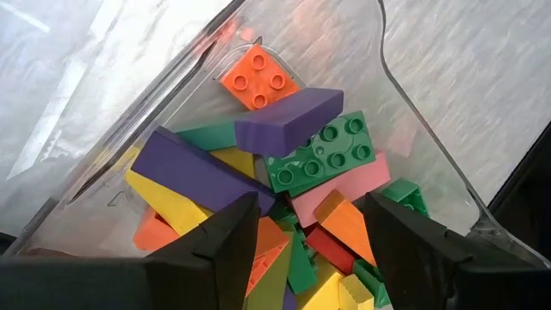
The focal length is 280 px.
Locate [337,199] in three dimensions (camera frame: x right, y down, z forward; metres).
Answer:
(0.039, 0.028, 0.186)

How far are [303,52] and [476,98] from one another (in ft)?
0.578

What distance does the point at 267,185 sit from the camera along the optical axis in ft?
0.592

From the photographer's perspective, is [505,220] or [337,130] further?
[505,220]

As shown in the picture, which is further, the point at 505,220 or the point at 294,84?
the point at 505,220

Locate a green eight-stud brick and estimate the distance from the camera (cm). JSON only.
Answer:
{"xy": [323, 155], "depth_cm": 16.4}

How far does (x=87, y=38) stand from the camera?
16.0 centimetres

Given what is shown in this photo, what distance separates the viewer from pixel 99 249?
7.64 inches

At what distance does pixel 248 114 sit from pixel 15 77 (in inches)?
5.44

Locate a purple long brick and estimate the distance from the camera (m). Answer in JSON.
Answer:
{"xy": [288, 120], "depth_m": 0.115}

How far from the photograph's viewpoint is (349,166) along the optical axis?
0.548ft

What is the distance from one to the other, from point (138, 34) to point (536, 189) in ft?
1.370

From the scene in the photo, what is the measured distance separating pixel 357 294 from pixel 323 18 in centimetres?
19.9

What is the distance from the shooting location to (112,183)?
185 mm

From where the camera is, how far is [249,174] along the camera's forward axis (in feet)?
0.561

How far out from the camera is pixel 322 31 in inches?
7.82

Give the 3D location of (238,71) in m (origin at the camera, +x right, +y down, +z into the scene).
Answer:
(-0.023, -0.051, 0.166)

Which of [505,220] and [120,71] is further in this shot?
[505,220]

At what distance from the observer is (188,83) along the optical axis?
0.183m
